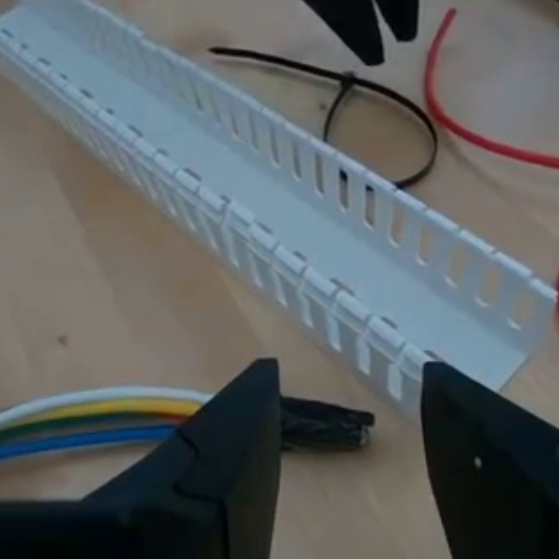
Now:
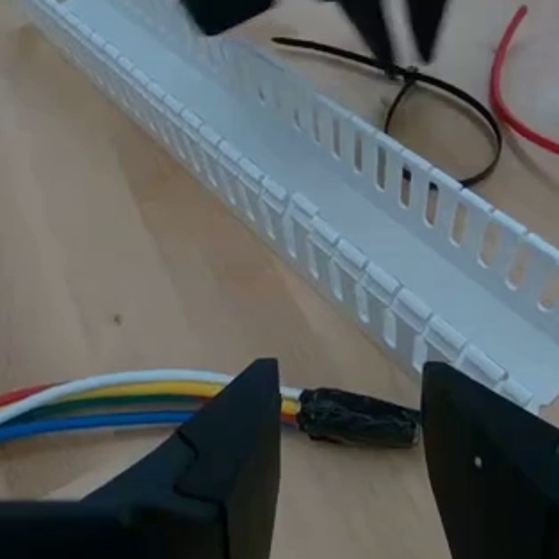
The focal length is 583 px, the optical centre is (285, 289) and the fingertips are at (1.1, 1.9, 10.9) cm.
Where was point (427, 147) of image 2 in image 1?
[363, 150]
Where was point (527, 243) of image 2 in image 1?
[461, 239]
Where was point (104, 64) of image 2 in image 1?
[37, 82]
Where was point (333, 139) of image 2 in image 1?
[271, 147]
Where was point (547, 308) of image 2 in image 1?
[486, 303]
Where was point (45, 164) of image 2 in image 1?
out of view
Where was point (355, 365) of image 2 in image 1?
[301, 371]
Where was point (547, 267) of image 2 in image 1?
[481, 262]
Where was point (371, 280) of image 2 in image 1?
[309, 285]
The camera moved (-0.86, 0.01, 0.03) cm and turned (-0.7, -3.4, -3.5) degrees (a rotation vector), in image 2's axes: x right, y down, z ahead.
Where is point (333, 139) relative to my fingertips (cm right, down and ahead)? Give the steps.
Match in image 1: (271, 147)
Lens distortion: small
With the camera's turn undone = (271, 147) rotated by (0.7, 3.4, 3.5) degrees = (315, 140)
Shift in x = 315 − 333 = -18 px
Pixels from centre = 315 − 285 = 30 px
Depth = (focal length × move right − pixels from centre × move ahead) ÷ shift = (583 × (-0.86) − 30 × 0.03) ÷ (-18) = (-501.38 − 0.9) ÷ (-18) = -502.28 ÷ (-18) = 27.9 cm
Right of the camera = (x − centre x) × depth ÷ focal length = (333 − 285) × 27.9 ÷ 583 = 2.3 cm
Down from the camera = (y − centre y) × depth ÷ focal length = (139 − 289) × 27.9 ÷ 583 = -7.2 cm
Offset = (right, down, depth) − fingertips = (2.3, -7.2, 27.9) − (1.1, 1.9, 10.9) = (1.2, -9.1, 17.0) cm
Is that point where the fingertips would close? no
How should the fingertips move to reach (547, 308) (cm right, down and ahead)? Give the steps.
Match in image 1: (486, 303)
Lens distortion: small
With the camera's turn undone = (486, 303) rotated by (0.7, 3.4, 3.5) degrees = (524, 310)
Shift in x = 524 − 547 = -23 px
Pixels from centre = 524 − 285 = 239 px
Depth = (focal length × move right − pixels from centre × move ahead) ÷ shift = (583 × (-0.86) − 239 × 0.03) ÷ (-23) = (-501.38 − 7.17) ÷ (-23) = -508.55 ÷ (-23) = 22.1 cm
Right of the camera = (x − centre x) × depth ÷ focal length = (547 − 285) × 22.1 ÷ 583 = 9.9 cm
Down from the camera = (y − centre y) × depth ÷ focal length = (308 − 289) × 22.1 ÷ 583 = 0.7 cm
Offset = (right, down, depth) − fingertips = (9.9, 0.7, 22.1) − (1.1, 1.9, 10.9) = (8.8, -1.2, 11.2) cm
Is that point where the fingertips would close? no
